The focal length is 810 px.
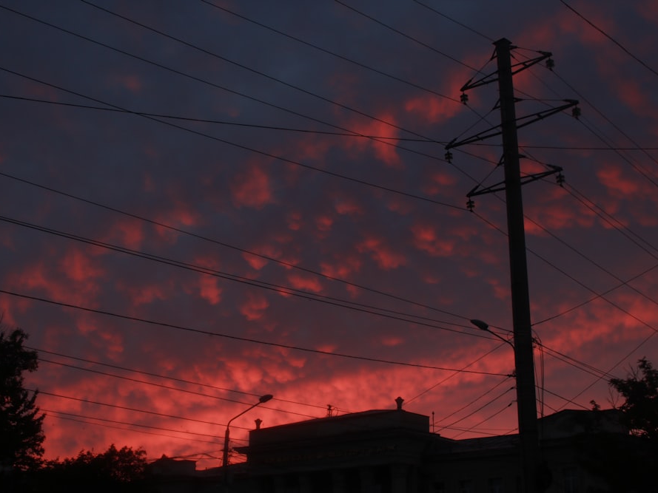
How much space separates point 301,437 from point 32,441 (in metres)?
27.8

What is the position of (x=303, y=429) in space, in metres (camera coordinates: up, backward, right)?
(-15.04, -66.47, -2.13)

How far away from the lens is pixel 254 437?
233 feet

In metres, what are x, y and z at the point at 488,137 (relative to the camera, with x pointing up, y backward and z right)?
(3.69, -27.32, 5.38)

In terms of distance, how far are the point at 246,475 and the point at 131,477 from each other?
52.4 ft

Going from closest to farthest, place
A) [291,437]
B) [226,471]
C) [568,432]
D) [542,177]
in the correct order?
[542,177], [226,471], [568,432], [291,437]

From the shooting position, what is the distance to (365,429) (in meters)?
61.1

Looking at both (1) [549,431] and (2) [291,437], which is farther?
(2) [291,437]

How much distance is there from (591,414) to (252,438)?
41.8m

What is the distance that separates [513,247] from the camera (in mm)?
24044

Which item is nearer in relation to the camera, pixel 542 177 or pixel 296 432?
pixel 542 177

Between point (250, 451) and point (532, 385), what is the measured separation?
168 ft

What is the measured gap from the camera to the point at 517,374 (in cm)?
2290

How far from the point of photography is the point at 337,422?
63.9 meters

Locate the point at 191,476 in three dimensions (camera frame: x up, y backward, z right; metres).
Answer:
(-22.12, -77.45, -13.23)

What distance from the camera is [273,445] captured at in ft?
223

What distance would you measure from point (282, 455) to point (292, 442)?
6.84 feet

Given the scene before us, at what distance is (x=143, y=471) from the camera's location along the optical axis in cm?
5788

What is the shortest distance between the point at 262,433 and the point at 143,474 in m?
14.9

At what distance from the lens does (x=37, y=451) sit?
43.2 meters

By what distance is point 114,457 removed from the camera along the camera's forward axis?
184 ft

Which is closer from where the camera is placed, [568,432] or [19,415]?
[19,415]

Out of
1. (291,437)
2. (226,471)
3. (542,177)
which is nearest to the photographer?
(542,177)
